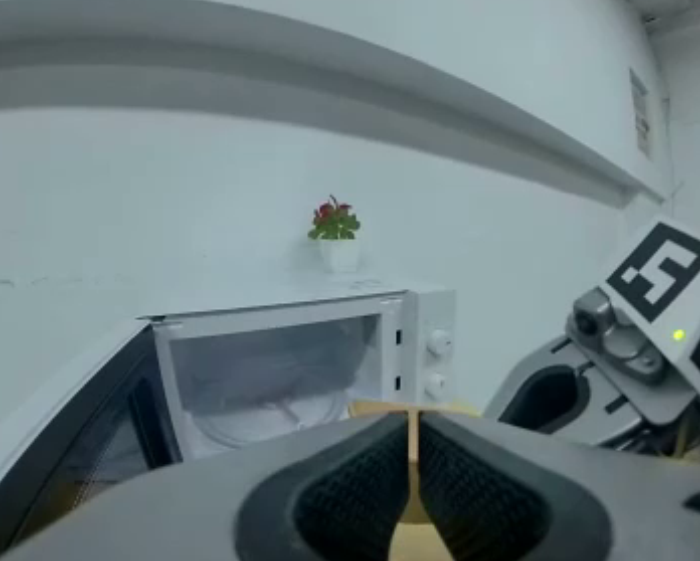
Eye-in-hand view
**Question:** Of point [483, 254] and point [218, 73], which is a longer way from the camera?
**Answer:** point [483, 254]

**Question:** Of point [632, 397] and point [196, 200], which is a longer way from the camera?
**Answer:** point [196, 200]

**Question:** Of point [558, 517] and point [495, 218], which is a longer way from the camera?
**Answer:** point [495, 218]

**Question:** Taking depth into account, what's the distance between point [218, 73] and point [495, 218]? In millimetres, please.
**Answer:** 919mm

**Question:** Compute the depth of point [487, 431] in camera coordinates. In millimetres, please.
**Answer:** 84mm

